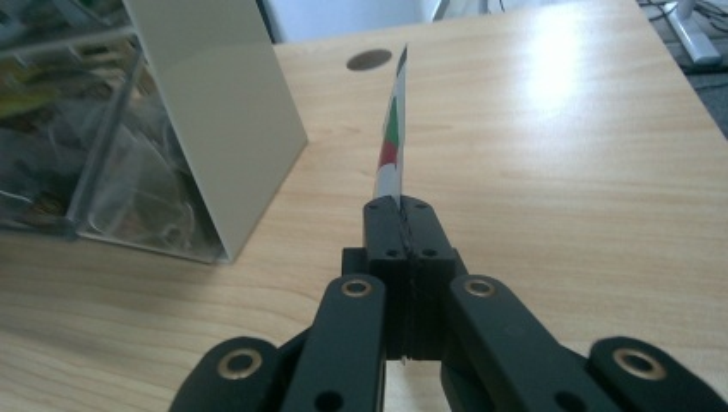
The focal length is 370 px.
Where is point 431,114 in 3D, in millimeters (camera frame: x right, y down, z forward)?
(54, -71, 292)

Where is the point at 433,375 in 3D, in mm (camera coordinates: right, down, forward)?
(29, 70, 154)

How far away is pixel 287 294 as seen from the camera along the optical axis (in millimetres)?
201

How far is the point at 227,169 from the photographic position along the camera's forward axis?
0.717 feet

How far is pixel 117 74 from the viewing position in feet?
0.60

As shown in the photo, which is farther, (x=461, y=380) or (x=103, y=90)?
(x=103, y=90)

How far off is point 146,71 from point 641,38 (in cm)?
35.7

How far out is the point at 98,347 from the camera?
205 millimetres

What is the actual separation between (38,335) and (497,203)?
281 mm

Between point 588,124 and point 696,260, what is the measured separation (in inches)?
4.32

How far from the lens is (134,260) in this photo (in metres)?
0.25

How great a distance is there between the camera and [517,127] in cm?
25.6

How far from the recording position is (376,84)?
1.147 ft

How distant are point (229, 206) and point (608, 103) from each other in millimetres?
258

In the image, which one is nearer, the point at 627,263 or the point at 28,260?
the point at 627,263

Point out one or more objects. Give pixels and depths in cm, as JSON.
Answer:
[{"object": "small dark round cap", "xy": [370, 59], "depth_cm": 39.6}]

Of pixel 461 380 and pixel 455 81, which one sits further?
pixel 455 81

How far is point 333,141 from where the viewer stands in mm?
297
